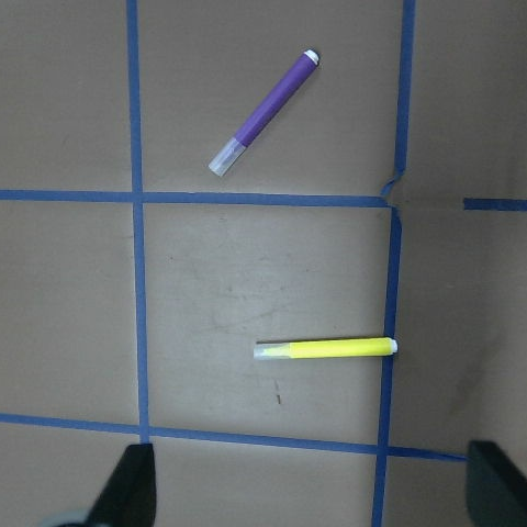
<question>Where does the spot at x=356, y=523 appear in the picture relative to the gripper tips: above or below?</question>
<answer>below</answer>
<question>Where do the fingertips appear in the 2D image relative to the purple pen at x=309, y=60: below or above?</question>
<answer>below</answer>
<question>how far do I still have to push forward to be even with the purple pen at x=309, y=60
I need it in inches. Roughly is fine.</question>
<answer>11 inches</answer>
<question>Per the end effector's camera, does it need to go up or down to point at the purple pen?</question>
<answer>up</answer>
